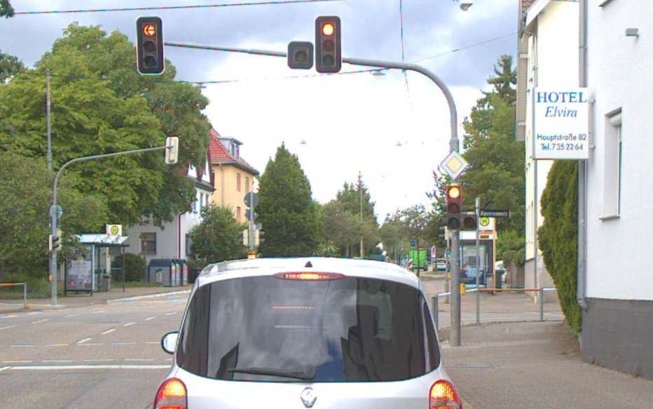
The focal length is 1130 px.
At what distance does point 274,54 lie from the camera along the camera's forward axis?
22318 mm

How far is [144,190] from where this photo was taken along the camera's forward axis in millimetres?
65643

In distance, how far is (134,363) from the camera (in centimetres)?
1855

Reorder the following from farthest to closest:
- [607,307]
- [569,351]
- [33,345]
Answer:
[33,345] → [569,351] → [607,307]

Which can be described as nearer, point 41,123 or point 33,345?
point 33,345

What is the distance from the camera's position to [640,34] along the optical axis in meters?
14.9

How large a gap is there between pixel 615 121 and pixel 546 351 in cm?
445

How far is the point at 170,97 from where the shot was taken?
223ft

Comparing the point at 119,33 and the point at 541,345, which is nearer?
the point at 541,345

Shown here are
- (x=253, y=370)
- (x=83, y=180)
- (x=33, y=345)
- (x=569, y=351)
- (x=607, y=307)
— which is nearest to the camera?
(x=253, y=370)

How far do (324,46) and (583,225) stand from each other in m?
7.14

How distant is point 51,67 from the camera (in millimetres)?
68542

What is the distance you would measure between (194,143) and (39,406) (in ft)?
190

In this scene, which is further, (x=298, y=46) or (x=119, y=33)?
(x=119, y=33)

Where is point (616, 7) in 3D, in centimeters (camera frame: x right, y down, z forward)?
(406, -262, 1601)

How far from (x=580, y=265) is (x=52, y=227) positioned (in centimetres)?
3307

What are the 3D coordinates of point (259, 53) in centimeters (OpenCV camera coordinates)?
(-131, -280, 2234)

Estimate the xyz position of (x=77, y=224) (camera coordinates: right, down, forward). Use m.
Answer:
(-11.26, 0.88, 51.12)

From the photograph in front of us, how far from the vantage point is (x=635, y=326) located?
49.2 ft

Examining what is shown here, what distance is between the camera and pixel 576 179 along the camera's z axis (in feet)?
58.5

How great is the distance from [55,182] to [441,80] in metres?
34.5

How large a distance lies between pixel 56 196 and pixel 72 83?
68.5 ft

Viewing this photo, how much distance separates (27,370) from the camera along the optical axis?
1741cm
